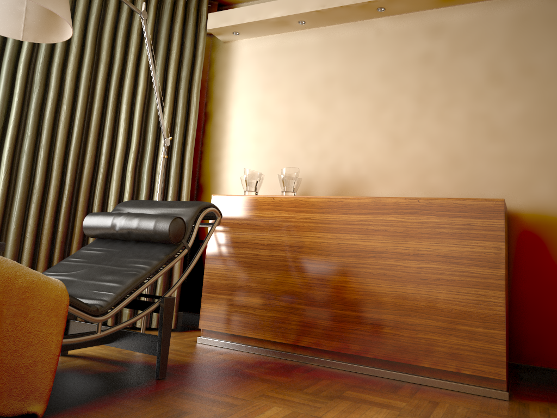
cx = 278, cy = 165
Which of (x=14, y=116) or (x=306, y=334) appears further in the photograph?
(x=14, y=116)

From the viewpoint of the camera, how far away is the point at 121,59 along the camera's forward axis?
11.2ft

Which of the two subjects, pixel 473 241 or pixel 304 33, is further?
pixel 304 33

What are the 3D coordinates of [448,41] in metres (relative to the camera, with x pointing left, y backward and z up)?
(-1.06, -2.99, 0.78)

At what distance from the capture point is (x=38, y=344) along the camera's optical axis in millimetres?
1523

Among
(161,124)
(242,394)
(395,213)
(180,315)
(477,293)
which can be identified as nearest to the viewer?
(242,394)

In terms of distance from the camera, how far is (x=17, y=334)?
1.47 meters

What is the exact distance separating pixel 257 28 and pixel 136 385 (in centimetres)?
249

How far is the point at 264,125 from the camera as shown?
348 centimetres

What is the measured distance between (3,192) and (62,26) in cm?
141

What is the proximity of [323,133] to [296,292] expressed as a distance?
3.66ft

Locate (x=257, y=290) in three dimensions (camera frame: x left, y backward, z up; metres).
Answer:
(0.12, -2.76, -0.72)

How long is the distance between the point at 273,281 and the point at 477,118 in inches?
59.9

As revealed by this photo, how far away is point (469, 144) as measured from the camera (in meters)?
2.81

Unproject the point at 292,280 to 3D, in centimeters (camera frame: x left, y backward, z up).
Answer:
(-8, -268, -64)

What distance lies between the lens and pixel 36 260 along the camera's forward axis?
10.2ft

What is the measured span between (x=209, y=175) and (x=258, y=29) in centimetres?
114

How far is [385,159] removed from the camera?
9.93ft

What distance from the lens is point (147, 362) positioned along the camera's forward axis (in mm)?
2330

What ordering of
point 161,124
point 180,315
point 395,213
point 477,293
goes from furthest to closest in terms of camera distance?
1. point 180,315
2. point 161,124
3. point 395,213
4. point 477,293

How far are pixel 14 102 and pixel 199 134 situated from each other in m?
1.26

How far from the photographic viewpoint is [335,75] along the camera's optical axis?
3295 millimetres

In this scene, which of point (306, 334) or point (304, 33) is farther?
point (304, 33)
